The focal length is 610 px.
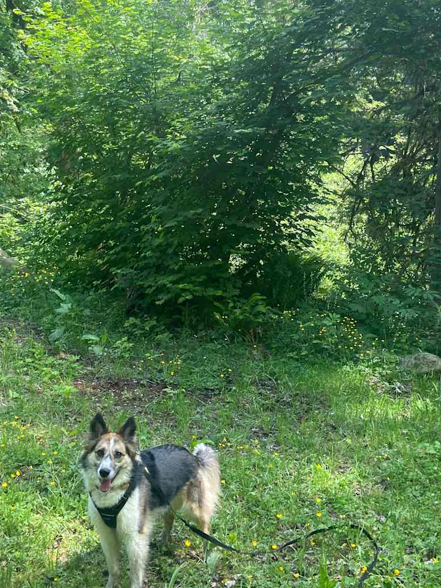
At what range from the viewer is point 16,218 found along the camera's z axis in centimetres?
1442

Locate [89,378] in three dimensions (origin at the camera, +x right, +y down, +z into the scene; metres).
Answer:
(-1.55, 1.00, 7.09)

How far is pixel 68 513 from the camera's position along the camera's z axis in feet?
14.1

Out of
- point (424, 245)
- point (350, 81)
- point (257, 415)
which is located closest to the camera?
point (257, 415)

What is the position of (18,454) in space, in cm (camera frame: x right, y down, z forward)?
(-169, 134, 495)

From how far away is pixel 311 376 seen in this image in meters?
7.45

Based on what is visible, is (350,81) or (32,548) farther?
(350,81)

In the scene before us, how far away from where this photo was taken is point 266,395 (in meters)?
6.97

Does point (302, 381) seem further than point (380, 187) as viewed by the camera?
No

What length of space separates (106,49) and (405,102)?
183 inches

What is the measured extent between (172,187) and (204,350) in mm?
2500

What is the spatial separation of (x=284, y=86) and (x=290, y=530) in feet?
20.5

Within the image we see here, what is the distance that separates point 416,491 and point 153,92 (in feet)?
22.3

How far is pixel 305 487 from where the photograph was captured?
15.9ft

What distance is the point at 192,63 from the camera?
9.23 m

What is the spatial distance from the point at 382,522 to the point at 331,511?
363 millimetres

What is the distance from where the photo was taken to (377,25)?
8108 mm

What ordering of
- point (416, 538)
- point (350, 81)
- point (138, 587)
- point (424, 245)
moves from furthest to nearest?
1. point (424, 245)
2. point (350, 81)
3. point (416, 538)
4. point (138, 587)

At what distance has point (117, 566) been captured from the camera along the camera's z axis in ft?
12.0

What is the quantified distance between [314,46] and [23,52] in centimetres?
1046

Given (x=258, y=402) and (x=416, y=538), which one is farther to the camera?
(x=258, y=402)

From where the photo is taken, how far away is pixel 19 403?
600 centimetres

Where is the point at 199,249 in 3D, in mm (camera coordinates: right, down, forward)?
(-333, -663, 9291)
